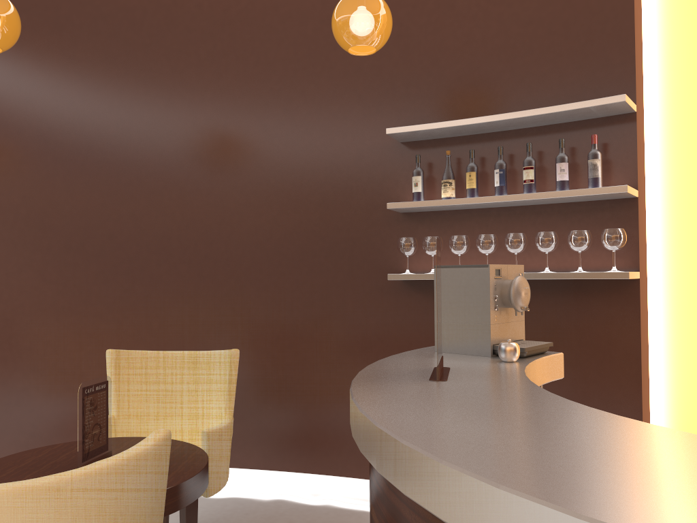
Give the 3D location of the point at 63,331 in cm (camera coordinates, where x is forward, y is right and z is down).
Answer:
(429, -202, 50)

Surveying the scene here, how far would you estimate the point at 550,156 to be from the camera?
3393 millimetres

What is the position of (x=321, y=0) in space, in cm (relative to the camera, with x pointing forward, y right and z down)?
(402, -18, -174)

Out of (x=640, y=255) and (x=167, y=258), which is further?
(x=167, y=258)

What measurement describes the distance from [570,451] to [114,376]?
2.76 metres

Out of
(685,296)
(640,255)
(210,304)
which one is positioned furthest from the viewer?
(210,304)

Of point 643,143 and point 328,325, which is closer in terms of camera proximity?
point 643,143

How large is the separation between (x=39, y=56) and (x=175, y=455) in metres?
3.32

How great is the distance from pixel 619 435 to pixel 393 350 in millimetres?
2699

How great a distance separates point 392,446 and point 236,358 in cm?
218

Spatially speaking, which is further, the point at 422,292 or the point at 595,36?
the point at 422,292

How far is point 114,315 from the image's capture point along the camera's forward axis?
4.26 m

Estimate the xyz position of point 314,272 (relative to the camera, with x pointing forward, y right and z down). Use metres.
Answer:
(4.00, -0.22, 0.07)

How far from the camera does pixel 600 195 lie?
3.06m

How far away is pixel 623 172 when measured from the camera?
3.17 m

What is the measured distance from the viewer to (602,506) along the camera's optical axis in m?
0.78

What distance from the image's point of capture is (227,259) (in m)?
4.15

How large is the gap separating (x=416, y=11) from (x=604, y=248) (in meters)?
1.86

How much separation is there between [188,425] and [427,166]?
2.08 m

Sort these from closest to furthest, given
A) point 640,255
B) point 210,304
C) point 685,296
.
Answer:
point 640,255
point 685,296
point 210,304

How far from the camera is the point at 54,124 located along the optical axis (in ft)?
14.2

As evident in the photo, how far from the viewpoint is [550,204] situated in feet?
11.1

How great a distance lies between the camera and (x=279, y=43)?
4.10 meters
